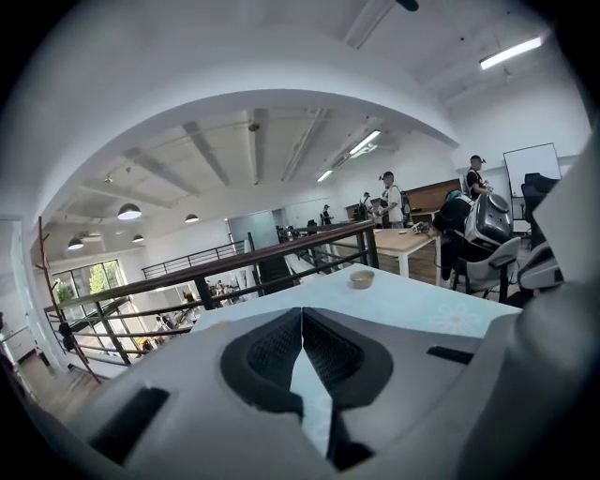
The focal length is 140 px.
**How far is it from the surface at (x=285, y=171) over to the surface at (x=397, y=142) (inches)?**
about 169.1 inches

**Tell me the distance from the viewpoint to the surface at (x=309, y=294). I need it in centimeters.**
about 66.2 centimeters

